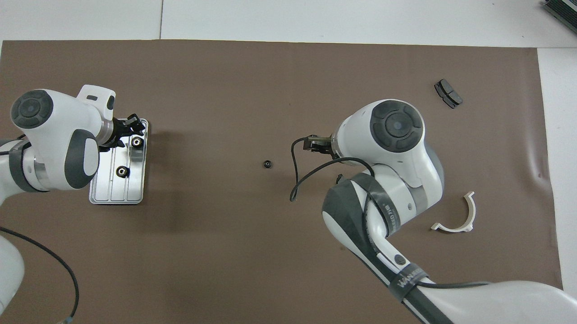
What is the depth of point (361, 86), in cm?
91.4
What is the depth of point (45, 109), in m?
0.513
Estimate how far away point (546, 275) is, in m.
0.848
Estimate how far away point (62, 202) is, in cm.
85.7
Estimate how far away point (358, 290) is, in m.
0.833
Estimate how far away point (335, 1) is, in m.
0.960
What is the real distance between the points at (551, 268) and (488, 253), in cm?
17.8
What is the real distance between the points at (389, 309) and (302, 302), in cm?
23.5
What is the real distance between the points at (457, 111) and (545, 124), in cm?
25.6
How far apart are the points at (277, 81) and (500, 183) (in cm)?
70.4
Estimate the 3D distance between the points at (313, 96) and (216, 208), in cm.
42.6
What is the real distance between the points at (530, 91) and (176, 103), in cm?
104.4
